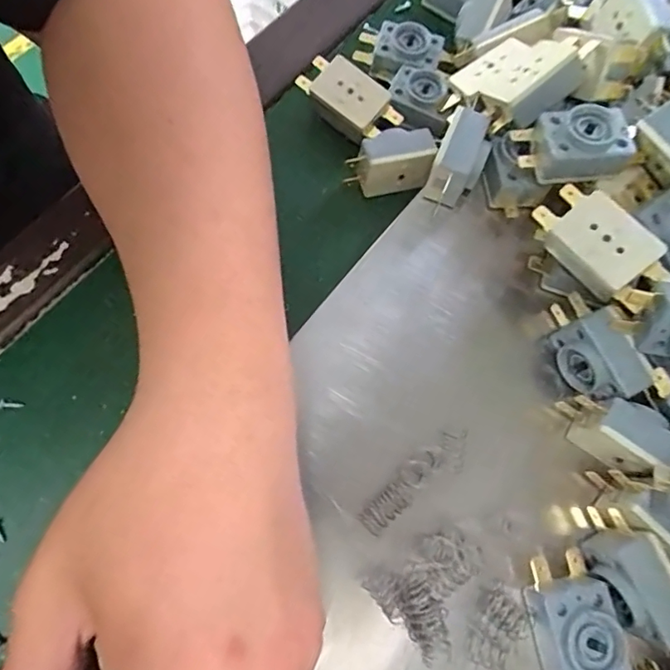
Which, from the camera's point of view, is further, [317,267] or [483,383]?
[317,267]

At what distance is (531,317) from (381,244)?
0.079 metres

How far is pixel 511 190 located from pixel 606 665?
197 mm

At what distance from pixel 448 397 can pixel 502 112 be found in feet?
0.444

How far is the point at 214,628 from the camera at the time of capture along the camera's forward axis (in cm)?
12.2

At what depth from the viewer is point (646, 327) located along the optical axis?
20.1 centimetres

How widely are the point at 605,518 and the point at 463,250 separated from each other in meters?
0.133

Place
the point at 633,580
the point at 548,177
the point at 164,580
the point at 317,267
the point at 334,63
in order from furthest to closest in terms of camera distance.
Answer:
the point at 317,267 → the point at 334,63 → the point at 548,177 → the point at 633,580 → the point at 164,580

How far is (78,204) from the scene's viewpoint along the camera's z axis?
0.252 meters

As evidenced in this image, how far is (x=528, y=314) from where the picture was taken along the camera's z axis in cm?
23.9

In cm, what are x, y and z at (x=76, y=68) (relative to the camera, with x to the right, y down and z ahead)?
(-11.1, -11.4, 21.7)

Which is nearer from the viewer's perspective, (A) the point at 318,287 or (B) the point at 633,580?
(B) the point at 633,580

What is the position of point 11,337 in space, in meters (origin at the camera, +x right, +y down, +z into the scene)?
(-0.150, 0.001, 0.233)

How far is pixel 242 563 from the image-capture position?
137mm

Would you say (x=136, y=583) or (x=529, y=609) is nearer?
(x=136, y=583)

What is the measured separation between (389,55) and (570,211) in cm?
14.8

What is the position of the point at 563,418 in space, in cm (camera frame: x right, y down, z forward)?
(10.4, 3.8, 22.9)

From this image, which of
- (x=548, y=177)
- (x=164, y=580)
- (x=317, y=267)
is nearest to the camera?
(x=164, y=580)

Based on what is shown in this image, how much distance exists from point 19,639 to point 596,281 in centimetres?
22.9

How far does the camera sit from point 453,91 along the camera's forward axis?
0.271 m

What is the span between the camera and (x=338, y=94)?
268 mm

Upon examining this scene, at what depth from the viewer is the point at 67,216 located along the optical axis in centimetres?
25.0

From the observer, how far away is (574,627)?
0.603 ft
